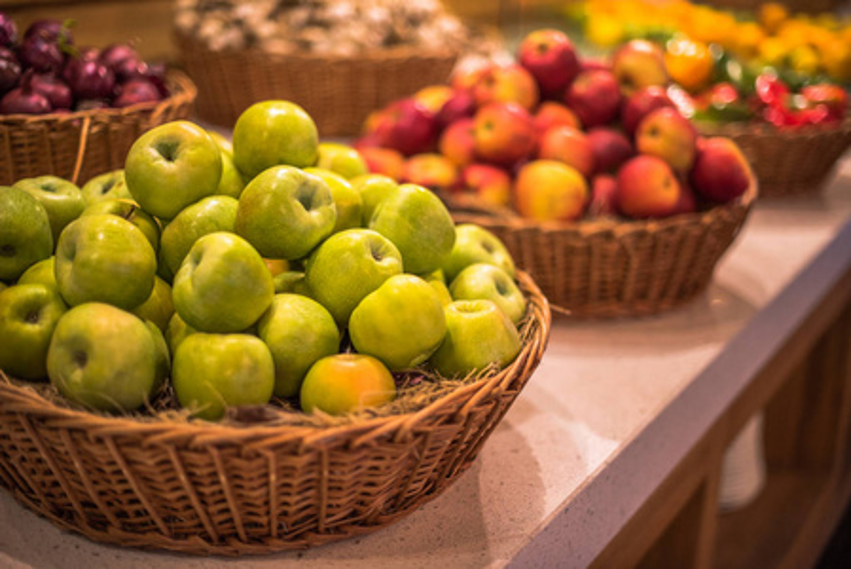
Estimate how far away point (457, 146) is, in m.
1.589
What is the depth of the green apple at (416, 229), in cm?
97.0
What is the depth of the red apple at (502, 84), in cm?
164.6
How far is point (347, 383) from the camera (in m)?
0.806
